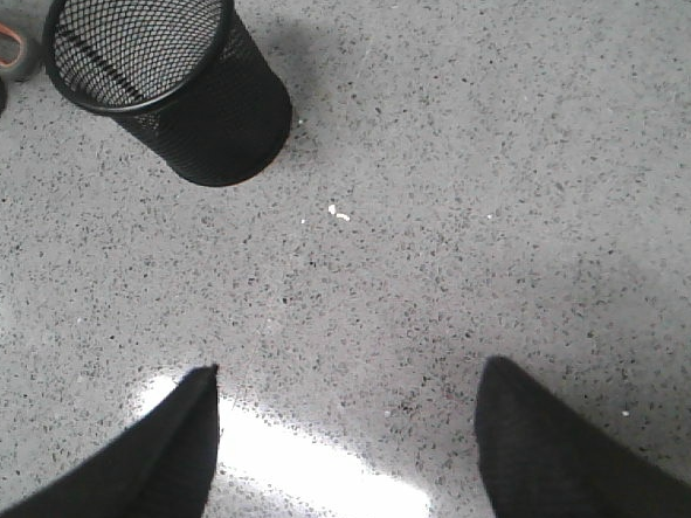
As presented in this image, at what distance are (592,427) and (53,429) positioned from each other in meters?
0.31

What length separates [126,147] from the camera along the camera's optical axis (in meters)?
0.35

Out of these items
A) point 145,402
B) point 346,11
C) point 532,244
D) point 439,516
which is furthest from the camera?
point 346,11

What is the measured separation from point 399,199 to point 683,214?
0.14 metres

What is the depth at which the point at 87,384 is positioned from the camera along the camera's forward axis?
1.045ft

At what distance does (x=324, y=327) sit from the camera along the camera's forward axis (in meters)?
0.30

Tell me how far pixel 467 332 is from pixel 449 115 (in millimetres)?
120

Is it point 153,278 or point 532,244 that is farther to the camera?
point 153,278

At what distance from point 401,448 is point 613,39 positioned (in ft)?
0.79

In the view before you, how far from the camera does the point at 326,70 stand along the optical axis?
0.34 m

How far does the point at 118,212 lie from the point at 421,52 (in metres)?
0.20

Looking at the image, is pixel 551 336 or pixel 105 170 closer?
pixel 551 336

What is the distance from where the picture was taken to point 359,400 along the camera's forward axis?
0.29 meters

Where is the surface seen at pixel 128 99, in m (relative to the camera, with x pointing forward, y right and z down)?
(0.312, -0.118, -0.086)

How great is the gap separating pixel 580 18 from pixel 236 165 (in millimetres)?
204

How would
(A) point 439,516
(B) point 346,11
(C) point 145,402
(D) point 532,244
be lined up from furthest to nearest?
(B) point 346,11
(C) point 145,402
(D) point 532,244
(A) point 439,516

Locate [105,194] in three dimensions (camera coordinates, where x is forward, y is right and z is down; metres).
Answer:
(0.346, -0.144, -0.039)

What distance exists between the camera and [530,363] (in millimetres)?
274

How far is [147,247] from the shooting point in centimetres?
33.1

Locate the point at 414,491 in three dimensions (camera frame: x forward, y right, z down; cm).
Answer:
(27.1, 3.2, 10.9)

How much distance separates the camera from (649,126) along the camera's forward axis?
0.29m

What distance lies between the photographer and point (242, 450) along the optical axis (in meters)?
0.29
